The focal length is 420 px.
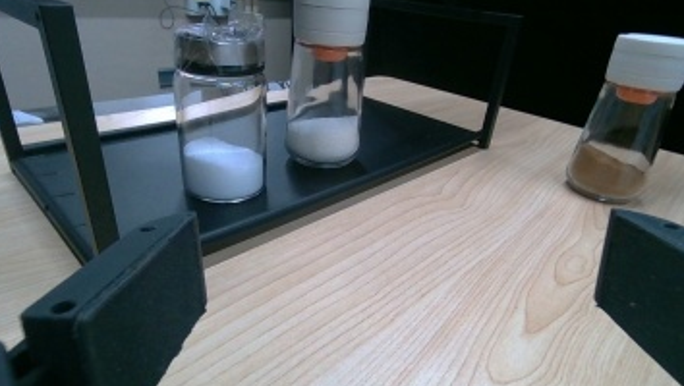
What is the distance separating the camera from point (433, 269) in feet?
0.894

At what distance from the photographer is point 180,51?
0.882 feet

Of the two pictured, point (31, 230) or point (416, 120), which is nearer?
point (31, 230)

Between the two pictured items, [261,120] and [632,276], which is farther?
[261,120]

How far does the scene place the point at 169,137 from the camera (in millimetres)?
423

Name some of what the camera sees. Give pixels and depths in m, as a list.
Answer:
- white cap (654, 62): 0.320 m

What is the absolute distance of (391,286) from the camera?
254 mm

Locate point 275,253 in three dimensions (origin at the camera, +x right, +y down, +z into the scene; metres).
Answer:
(-0.043, 0.040, 0.276)

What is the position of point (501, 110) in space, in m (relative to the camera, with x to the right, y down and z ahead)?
(0.259, -0.133, 0.676)

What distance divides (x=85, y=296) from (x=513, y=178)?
417mm

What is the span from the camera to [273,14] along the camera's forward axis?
5.658 feet

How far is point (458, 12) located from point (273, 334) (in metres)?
0.408

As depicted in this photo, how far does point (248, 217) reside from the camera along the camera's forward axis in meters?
0.297

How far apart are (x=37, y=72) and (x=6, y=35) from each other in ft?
0.411

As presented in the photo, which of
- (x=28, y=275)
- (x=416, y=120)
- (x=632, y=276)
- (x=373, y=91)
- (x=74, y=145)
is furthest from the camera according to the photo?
(x=373, y=91)

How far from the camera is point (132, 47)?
1.493 m

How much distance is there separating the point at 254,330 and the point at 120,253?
0.152 meters

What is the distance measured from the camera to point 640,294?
0.265ft
